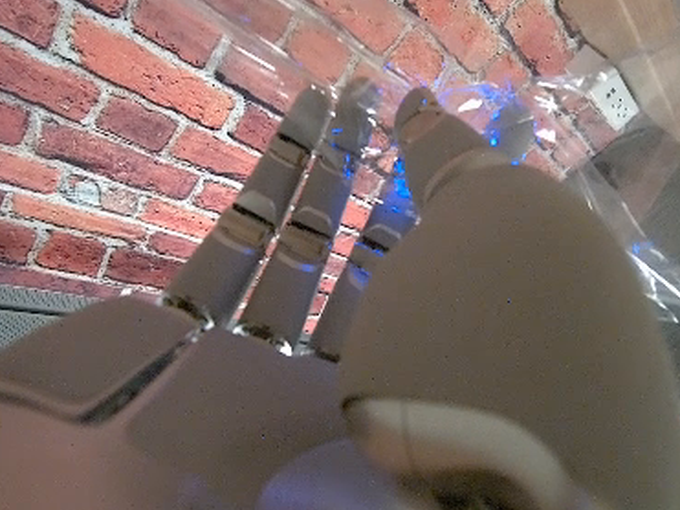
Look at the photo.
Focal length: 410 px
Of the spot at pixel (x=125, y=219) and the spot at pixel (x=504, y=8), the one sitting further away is the spot at pixel (x=125, y=219).
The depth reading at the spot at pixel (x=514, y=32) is sixty centimetres.
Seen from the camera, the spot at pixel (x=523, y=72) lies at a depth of sixty-five centimetres.
